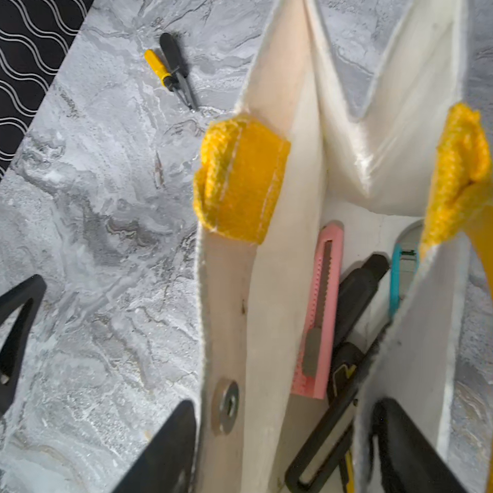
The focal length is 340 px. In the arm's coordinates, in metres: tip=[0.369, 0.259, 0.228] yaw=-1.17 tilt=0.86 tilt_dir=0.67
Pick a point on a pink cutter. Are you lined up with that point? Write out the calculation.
Pink cutter: at (320, 306)
Going straight down, the gripper lands at: (368, 383)
Offset right in the picture ≈ -0.028 m
Offset up in the picture ≈ 0.053 m
Picture right, in the arm's axes = (cos(yaw), sin(yaw)) = (cos(-1.17), sin(-1.17)) = (0.390, -0.921)
Picture up, in the arm's axes = (-sin(yaw), cos(yaw)) = (0.921, 0.390)
Move = offset right * picture right + offset up * picture up = -0.028 * (0.390, -0.921) + 0.053 * (0.921, 0.390) = (0.038, 0.046) m
Goal = tip + move = (0.369, 0.259) + (0.038, 0.046) = (0.407, 0.305) m
Distance to move = sqrt(0.038^2 + 0.046^2) = 0.060 m
Lined up (within 0.02 m)? 0.060 >= 0.02, so no
